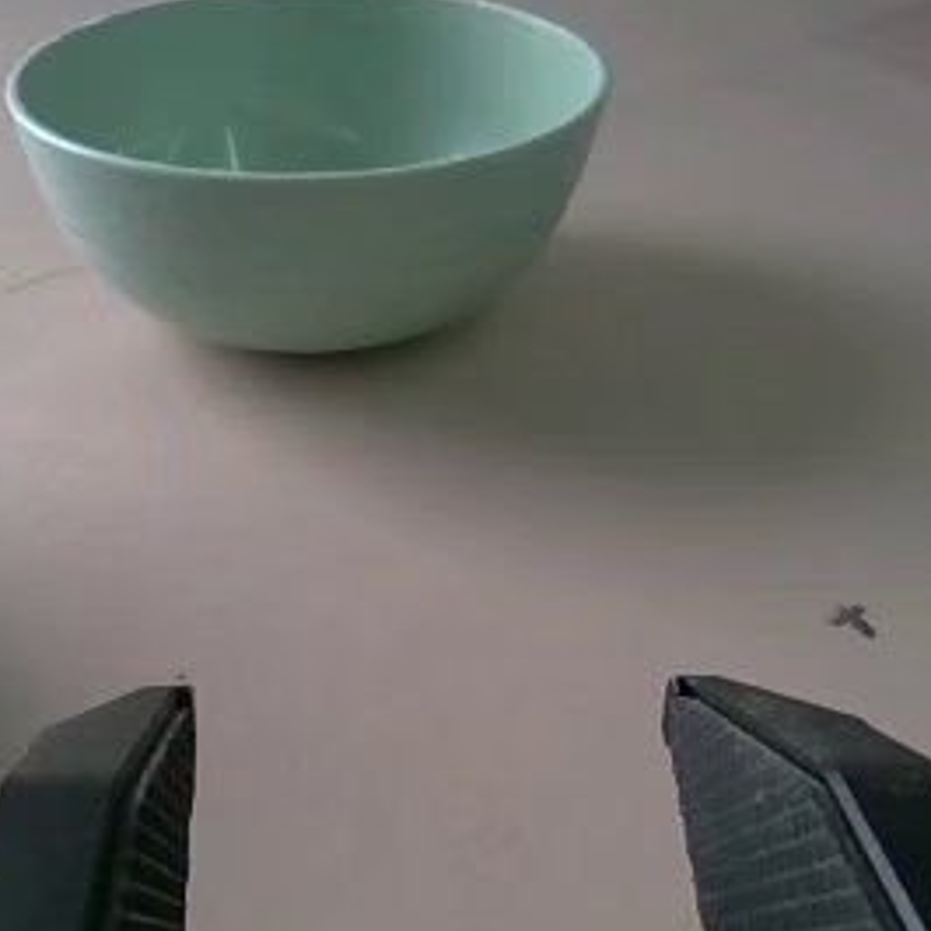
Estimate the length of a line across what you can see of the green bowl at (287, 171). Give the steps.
True span ≈ 11.7 cm
Endpoints: (33, 171), (579, 171)
Span in the image = 579 - 33 = 546 px
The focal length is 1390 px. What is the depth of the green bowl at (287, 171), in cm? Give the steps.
Depth = focal length · true span / span in the image = 1390 · 11.7 / 546 = 29.8 cm
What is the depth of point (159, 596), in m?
0.262
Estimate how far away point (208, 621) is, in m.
0.256
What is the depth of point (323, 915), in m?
0.203
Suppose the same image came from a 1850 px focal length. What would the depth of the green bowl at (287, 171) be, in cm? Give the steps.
Depth = focal length · true span / span in the image = 1850 · 11.7 / 546 = 39.6 cm
